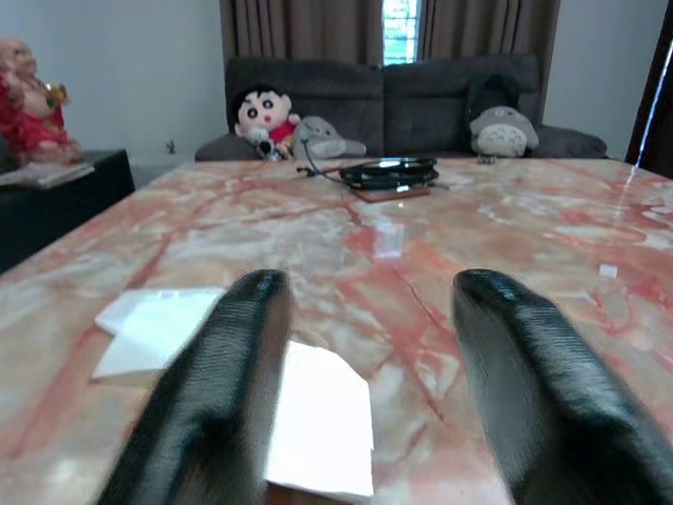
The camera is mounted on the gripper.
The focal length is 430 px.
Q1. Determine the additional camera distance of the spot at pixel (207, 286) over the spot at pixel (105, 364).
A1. 0.097 meters.

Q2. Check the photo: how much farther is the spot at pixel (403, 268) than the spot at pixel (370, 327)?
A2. 0.089 meters.

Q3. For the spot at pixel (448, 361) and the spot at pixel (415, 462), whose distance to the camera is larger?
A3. The spot at pixel (448, 361).

